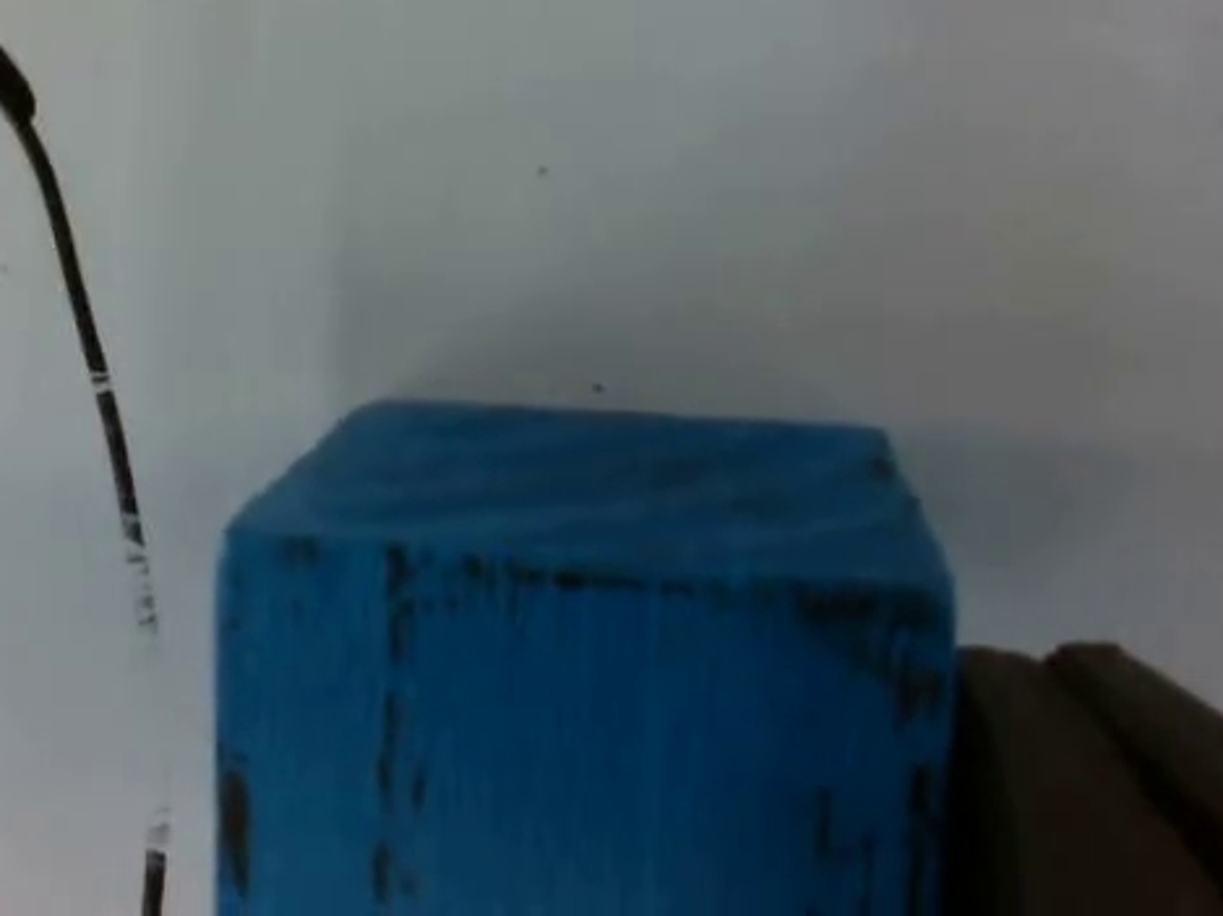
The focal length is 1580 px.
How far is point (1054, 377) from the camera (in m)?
0.143
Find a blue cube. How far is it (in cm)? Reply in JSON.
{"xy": [582, 666], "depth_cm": 10.3}
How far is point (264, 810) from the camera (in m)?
0.110
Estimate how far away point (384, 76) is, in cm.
15.2
